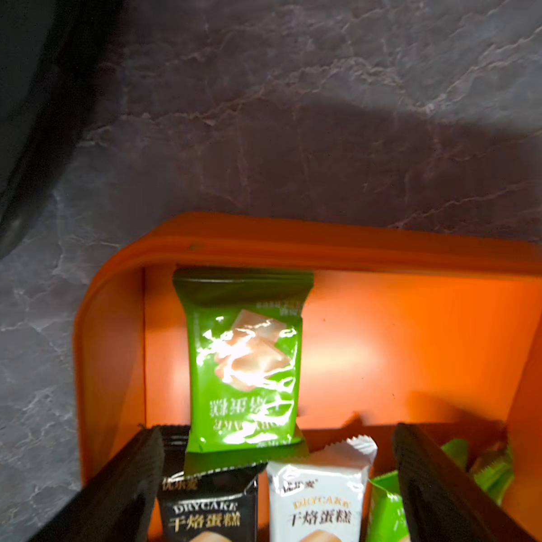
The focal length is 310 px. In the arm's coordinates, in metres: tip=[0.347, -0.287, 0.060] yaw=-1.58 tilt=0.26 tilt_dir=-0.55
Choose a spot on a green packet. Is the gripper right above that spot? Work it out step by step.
Green packet: at (244, 306)
Spot straight below the gripper: (270, 386)
Error right in the image ≈ -0.009 m
Error up in the image ≈ 0.032 m
Image right, in the arm's axes = (cos(yaw), sin(yaw)) = (cos(-1.58), sin(-1.58)) = (-0.009, -1.000)
Image up, in the arm's axes = (-sin(yaw), cos(yaw)) = (1.000, -0.009)
Move = error right × image right + error up × image up = -0.009 × (-0.009, -1.000) + 0.032 × (1.000, -0.009) = (0.032, 0.009) m
Target = tip + move = (0.347, -0.287) + (0.032, 0.009) = (0.379, -0.278) m
Distance to move = √(0.032² + 0.009²) = 0.033 m
Lined up (within 0.02 m)? 0.033 ≥ 0.02, so no
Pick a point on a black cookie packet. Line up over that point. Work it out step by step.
Black cookie packet: at (207, 506)
Spot straight below the gripper: (270, 386)
Error right in the image ≈ -0.027 m
Error up in the image ≈ -0.055 m
Image right, in the arm's axes = (cos(yaw), sin(yaw)) = (cos(-1.58), sin(-1.58)) = (-0.009, -1.000)
Image up, in the arm's axes = (-sin(yaw), cos(yaw)) = (1.000, -0.009)
Move = error right × image right + error up × image up = -0.027 × (-0.009, -1.000) + (-0.055) × (1.000, -0.009) = (-0.055, 0.027) m
Target = tip + move = (0.347, -0.287) + (-0.055, 0.027) = (0.292, -0.260) m
Distance to move = √((-0.055)² + 0.027²) = 0.061 m
Lined up to begin with (within 0.02 m)? 0.061 ≥ 0.02, so no
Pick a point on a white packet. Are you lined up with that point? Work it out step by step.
White packet: at (316, 484)
Spot straight below the gripper: (270, 386)
Error right in the image ≈ 0.021 m
Error up in the image ≈ -0.053 m
Image right, in the arm's axes = (cos(yaw), sin(yaw)) = (cos(-1.58), sin(-1.58)) = (-0.009, -1.000)
Image up, in the arm's axes = (-sin(yaw), cos(yaw)) = (1.000, -0.009)
Move = error right × image right + error up × image up = 0.021 × (-0.009, -1.000) + (-0.053) × (1.000, -0.009) = (-0.053, -0.021) m
Target = tip + move = (0.347, -0.287) + (-0.053, -0.021) = (0.294, -0.308) m
Distance to move = √((-0.053)² + (-0.021)²) = 0.057 m
Lined up (within 0.02 m)? 0.057 ≥ 0.02, so no
